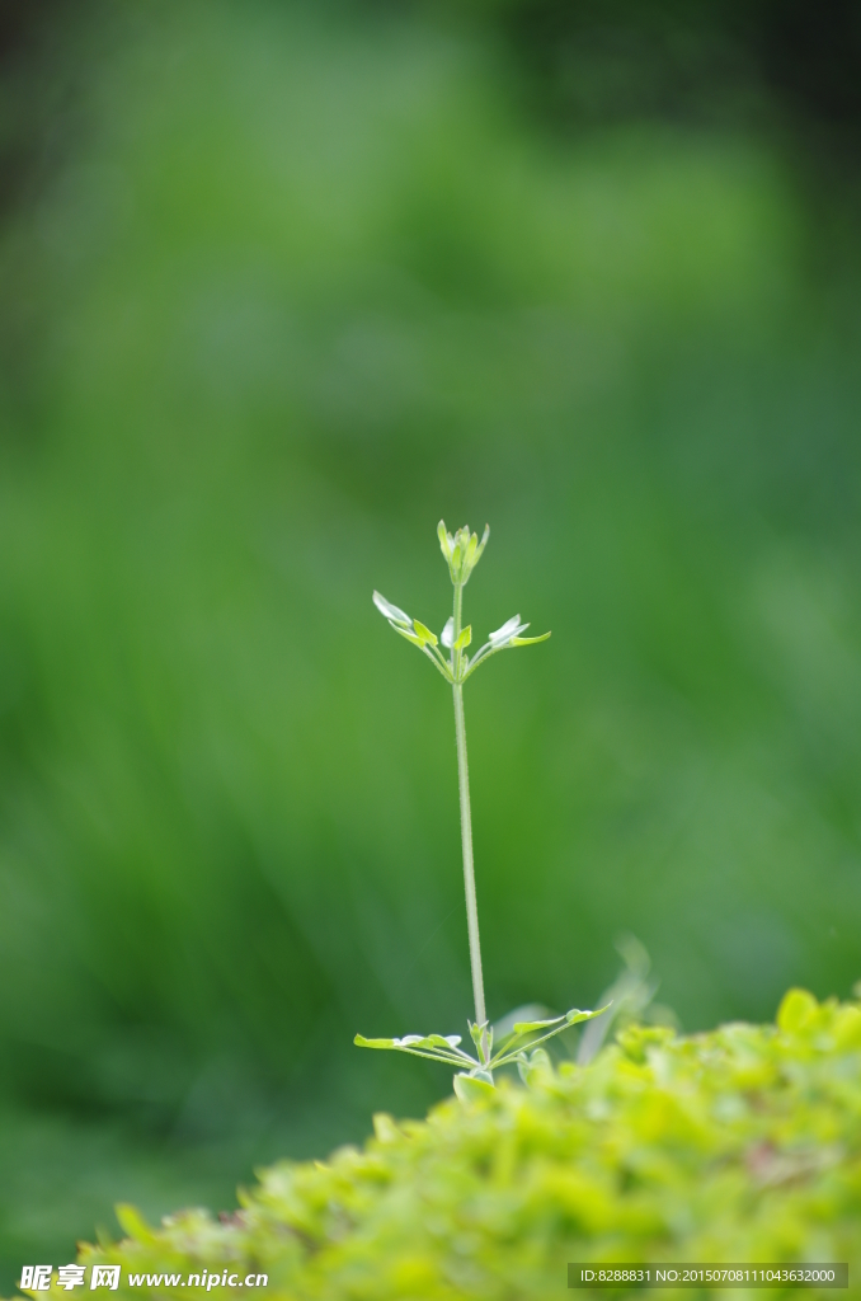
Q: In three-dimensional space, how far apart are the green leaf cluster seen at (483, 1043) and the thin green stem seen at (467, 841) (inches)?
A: Around 1.5 inches
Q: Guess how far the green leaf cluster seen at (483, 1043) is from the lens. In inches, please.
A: Around 12.5 inches
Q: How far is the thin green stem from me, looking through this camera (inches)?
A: Around 12.2 inches
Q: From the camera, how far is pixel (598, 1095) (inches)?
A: Around 10.7 inches
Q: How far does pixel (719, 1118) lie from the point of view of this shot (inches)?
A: Around 10.4 inches
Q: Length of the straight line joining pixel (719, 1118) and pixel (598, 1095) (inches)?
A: Around 0.8 inches
